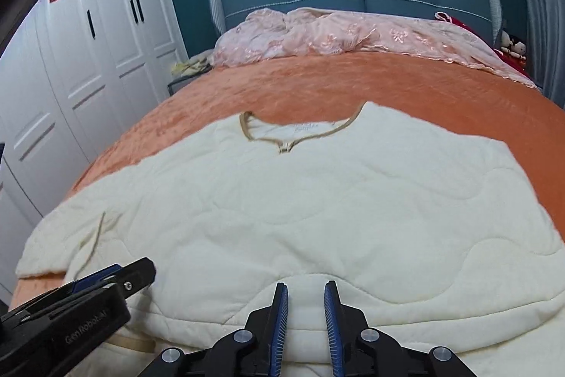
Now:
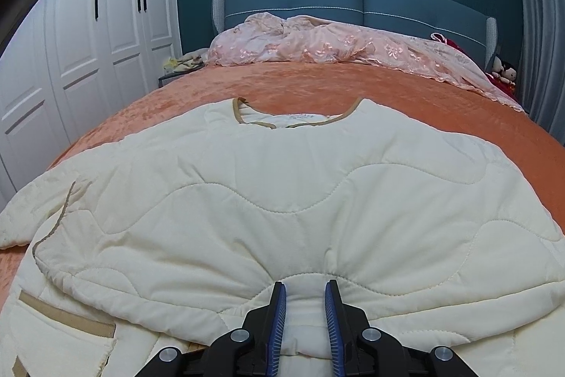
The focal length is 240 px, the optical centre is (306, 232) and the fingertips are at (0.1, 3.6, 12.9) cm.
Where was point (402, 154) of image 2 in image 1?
[402, 167]
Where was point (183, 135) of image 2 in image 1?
[196, 157]
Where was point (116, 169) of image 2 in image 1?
[142, 200]
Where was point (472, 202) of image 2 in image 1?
[469, 218]
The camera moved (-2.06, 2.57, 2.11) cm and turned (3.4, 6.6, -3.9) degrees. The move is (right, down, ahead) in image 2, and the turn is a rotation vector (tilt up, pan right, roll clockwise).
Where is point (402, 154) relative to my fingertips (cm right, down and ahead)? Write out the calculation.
Match in image 1: (402, 167)
Lens distortion: too large to triangulate
Depth ~ 14.4 cm
Right of the camera ~ 6.4 cm
Down from the camera ~ -5.1 cm
Offset = (right, down, depth) - fingertips = (6.4, -5.1, 14.4) - (0.1, 3.6, 12.9) = (6.3, -8.7, 1.5) cm
Between the fingers? no
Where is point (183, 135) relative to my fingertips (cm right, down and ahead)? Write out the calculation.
Match in image 1: (196, 157)
Lens distortion: too large to triangulate
Depth ~ 21.9 cm
Right of the camera ~ -13.4 cm
Down from the camera ~ -10.5 cm
Offset = (right, down, depth) - fingertips = (-13.4, -10.5, 21.9) - (0.1, 3.6, 12.9) = (-13.5, -14.1, 9.0) cm
Between the fingers? no
